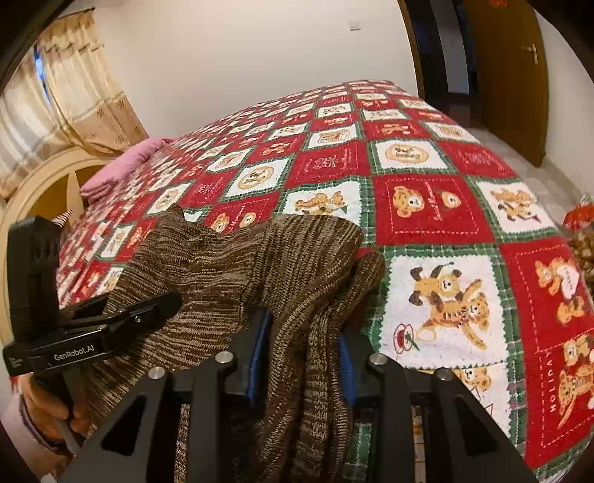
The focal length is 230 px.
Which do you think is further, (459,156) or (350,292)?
(459,156)

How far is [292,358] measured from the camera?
0.09m

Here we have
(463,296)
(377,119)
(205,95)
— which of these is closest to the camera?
(463,296)

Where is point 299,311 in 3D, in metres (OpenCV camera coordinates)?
(0.000, 0.025, 0.102)

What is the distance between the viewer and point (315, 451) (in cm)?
7.0

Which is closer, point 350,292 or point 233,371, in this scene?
point 233,371

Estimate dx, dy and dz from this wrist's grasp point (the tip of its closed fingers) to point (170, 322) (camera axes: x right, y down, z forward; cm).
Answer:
(-9.4, 1.2, 1.2)

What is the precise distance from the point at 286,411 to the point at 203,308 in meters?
0.08

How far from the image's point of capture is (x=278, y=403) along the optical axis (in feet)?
0.27

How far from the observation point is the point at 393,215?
16.5 centimetres

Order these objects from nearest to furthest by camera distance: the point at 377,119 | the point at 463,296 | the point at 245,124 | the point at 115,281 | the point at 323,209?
the point at 463,296 < the point at 323,209 < the point at 115,281 < the point at 377,119 < the point at 245,124

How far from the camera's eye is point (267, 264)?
128mm

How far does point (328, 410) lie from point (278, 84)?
2079 mm

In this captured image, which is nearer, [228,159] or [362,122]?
[362,122]

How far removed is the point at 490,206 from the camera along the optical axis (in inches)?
5.51

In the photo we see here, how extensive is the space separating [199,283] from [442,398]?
15.2 cm

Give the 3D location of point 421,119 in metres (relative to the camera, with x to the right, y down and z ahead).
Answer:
(0.206, -0.231, 0.296)

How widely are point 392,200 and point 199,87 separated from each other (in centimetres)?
217.4

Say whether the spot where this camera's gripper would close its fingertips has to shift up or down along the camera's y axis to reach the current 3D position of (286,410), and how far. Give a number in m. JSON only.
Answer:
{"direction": "down", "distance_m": 0.029}

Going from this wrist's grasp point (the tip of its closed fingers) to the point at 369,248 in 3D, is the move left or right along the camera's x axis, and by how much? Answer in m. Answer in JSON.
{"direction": "right", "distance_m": 0.047}

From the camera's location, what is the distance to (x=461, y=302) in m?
0.10

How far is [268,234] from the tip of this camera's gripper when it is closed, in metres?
0.05

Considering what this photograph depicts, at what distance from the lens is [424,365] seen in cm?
8.9

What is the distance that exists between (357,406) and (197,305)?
0.12 m

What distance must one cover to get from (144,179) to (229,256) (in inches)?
29.57

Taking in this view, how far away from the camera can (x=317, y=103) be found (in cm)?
52.7

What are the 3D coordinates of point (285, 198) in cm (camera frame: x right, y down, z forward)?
(-1.4, -5.8, 22.7)
